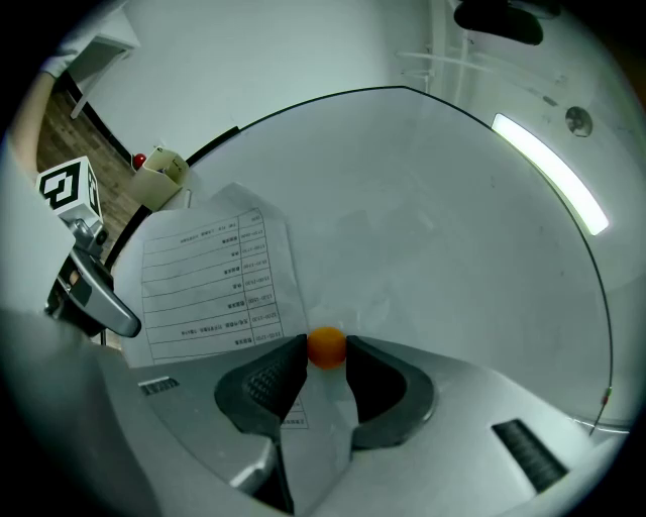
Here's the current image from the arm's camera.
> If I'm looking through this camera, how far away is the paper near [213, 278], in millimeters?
141mm
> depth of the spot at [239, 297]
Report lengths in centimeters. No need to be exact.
13cm
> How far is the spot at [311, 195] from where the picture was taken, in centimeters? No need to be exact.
17cm
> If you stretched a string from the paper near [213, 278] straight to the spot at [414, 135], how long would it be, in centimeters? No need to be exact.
36cm
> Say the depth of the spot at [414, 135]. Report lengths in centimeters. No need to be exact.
19cm
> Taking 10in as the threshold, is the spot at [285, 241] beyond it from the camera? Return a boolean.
False
